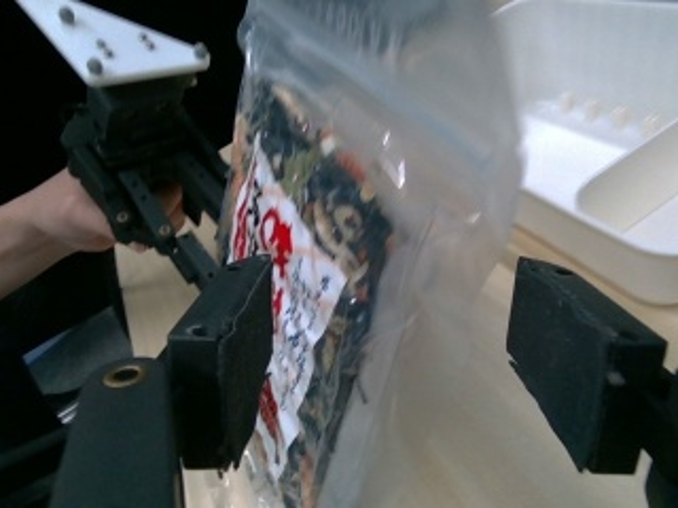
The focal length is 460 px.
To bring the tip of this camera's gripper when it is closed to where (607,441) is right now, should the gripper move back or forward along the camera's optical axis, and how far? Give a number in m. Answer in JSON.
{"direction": "back", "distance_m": 0.040}

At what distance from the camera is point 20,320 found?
1.336 feet

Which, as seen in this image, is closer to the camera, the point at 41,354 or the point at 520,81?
the point at 520,81

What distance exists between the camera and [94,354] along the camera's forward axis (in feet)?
4.578

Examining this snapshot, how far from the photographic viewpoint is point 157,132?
0.901ft

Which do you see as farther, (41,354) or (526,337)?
(41,354)

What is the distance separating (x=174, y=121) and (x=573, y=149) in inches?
11.38

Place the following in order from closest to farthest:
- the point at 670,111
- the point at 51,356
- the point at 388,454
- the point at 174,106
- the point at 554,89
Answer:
the point at 388,454 → the point at 174,106 → the point at 670,111 → the point at 554,89 → the point at 51,356

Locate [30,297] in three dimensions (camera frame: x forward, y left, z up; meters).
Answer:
(0.418, 0.280, -0.039)

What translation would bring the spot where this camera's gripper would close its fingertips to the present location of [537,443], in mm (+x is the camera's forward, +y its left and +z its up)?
(100, -82, -80)

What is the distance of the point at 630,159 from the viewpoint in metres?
0.239

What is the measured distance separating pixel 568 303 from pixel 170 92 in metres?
0.238

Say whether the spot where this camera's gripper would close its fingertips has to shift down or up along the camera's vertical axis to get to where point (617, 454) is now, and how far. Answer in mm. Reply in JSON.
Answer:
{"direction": "down", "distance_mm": 23}

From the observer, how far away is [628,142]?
334 millimetres

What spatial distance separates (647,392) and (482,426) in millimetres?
173

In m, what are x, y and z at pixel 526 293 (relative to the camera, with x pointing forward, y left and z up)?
(0.094, -0.039, -0.008)

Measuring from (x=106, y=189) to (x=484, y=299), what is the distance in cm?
22.6

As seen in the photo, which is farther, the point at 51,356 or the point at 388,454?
the point at 51,356

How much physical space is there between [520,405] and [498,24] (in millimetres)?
277

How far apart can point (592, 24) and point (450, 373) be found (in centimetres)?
27.0

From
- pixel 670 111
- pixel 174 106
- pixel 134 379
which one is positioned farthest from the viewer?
pixel 670 111

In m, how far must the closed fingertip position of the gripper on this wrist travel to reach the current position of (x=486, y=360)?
0.163

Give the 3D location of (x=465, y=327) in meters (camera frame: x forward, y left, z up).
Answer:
(0.264, -0.073, -0.042)

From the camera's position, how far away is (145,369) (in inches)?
2.67

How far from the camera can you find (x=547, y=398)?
8.6 cm

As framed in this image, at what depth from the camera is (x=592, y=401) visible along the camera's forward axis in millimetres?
72

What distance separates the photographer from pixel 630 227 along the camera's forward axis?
10.88 inches
